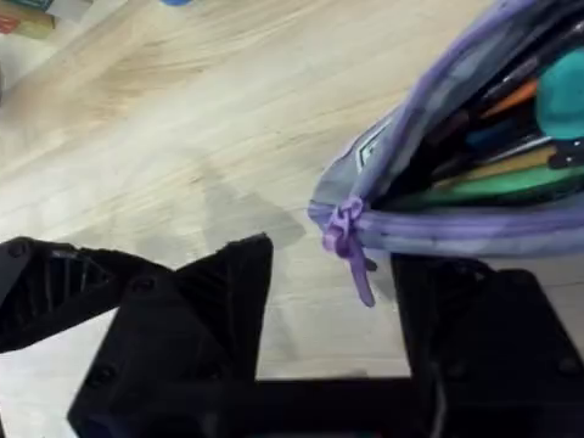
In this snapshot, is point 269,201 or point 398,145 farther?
point 269,201

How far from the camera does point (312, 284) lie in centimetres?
30.7

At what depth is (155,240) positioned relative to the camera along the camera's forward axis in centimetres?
39.8

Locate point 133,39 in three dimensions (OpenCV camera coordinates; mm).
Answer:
(-139, -158, 401)

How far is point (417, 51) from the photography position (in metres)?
0.255

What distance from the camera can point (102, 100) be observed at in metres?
0.430

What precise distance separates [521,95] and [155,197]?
0.301 m

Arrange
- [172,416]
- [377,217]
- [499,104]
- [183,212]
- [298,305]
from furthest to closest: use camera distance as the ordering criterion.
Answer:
[183,212] → [298,305] → [499,104] → [377,217] → [172,416]

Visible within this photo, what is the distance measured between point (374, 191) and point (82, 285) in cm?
14.1

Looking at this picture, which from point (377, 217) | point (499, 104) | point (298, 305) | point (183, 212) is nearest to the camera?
point (377, 217)

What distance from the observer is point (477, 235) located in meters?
0.176

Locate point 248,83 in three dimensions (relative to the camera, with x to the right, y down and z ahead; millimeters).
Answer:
(-31, -100, 330)

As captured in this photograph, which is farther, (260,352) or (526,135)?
(260,352)

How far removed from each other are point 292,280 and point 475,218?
16.3cm

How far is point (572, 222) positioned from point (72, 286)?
20.7cm

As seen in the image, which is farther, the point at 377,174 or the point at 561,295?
the point at 561,295

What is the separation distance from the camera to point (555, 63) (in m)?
0.183

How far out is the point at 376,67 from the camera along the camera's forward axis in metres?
0.271

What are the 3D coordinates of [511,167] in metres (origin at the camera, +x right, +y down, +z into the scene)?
(0.103, -0.024, 0.201)

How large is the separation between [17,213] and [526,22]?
0.548m

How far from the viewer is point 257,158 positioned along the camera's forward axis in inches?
12.95

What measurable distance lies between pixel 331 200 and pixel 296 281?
0.102 metres

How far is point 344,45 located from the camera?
282 mm
